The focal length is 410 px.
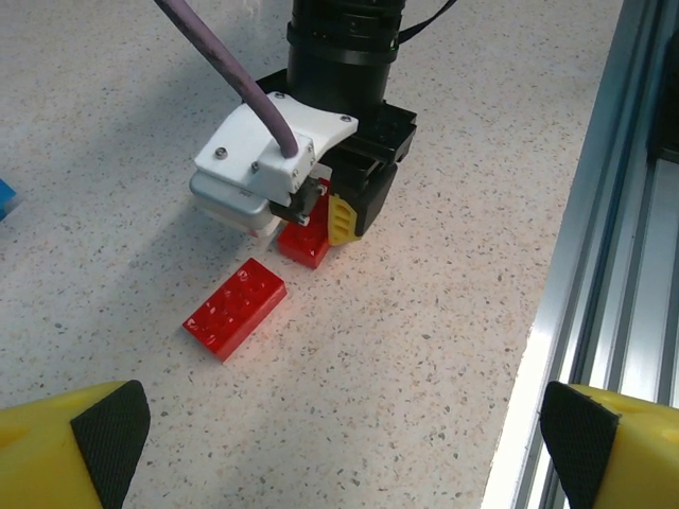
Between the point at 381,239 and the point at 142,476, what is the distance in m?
0.220

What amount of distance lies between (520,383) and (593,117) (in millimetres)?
278

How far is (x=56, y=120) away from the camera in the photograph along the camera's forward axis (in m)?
0.393

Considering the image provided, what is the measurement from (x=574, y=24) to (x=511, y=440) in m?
0.460

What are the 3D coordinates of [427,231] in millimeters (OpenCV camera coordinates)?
(69, -17, 324)

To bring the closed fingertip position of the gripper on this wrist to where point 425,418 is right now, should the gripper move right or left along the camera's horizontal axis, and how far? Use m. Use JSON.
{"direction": "right", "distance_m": 0.052}

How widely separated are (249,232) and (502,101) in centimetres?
31.3

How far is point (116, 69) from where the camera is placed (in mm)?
432

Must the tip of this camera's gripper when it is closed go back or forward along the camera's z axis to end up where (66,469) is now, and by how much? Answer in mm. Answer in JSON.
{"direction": "back", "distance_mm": 26}

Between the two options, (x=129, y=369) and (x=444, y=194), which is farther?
(x=444, y=194)

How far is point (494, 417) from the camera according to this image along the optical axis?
25.4 centimetres

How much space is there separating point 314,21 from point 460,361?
21.8 centimetres

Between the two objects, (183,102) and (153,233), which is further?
(183,102)

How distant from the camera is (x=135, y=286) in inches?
11.89

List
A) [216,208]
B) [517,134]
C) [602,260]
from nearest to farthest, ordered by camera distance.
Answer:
[216,208] < [602,260] < [517,134]

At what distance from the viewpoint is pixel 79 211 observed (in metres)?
0.337

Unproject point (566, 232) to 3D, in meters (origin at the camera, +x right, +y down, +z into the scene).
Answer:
(0.179, -0.017, 0.323)

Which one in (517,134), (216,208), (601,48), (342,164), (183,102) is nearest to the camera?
(216,208)

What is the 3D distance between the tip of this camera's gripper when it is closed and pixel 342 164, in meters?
0.161

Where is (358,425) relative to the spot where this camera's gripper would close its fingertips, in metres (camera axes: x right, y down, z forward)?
(0.010, 0.071, 0.159)

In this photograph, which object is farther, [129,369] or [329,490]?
[129,369]

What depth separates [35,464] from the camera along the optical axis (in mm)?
61

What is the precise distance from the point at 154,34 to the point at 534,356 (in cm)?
50.3

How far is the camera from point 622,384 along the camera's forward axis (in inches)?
10.32

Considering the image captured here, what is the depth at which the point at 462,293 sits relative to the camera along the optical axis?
11.66 inches

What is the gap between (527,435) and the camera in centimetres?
24.9

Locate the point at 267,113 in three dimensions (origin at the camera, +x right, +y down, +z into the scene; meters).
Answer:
(-0.028, -0.054, 0.160)
